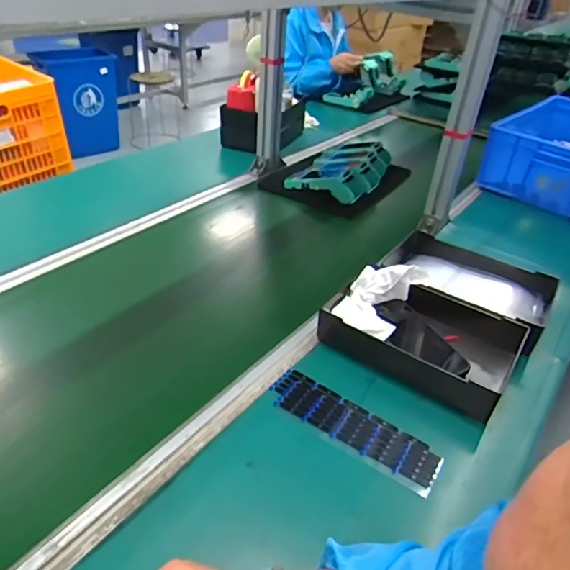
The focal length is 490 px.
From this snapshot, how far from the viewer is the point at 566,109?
1506 millimetres

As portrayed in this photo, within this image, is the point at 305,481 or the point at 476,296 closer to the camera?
the point at 305,481

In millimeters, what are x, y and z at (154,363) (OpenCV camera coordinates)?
(-228, 137, 853)

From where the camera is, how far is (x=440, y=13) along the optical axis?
2.694 feet

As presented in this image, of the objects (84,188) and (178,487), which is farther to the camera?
(84,188)

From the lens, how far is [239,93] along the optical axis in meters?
1.267

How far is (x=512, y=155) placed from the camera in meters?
1.161

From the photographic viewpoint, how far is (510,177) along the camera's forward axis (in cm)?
118.6

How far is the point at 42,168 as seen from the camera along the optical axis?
1.704 meters

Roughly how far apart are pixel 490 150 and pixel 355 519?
38.40 inches

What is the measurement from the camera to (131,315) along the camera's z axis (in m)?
0.833

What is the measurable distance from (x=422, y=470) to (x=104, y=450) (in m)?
0.516

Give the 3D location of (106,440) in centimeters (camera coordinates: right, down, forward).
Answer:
(-29.3, 25.6, 80.6)

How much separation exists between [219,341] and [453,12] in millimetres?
680

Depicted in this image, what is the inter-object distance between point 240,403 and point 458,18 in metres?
0.722

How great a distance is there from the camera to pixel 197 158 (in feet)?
4.741

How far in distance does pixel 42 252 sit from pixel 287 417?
1015 millimetres

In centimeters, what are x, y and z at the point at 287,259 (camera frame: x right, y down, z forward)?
(0.5, -4.7, 90.0)

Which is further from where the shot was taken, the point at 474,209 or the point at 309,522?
the point at 474,209

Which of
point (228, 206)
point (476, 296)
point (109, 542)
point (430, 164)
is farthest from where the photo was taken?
point (430, 164)

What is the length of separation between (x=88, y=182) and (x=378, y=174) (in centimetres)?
81.0

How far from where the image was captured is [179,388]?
33.93 inches

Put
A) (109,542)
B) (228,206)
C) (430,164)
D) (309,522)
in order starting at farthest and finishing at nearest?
(430,164), (228,206), (309,522), (109,542)
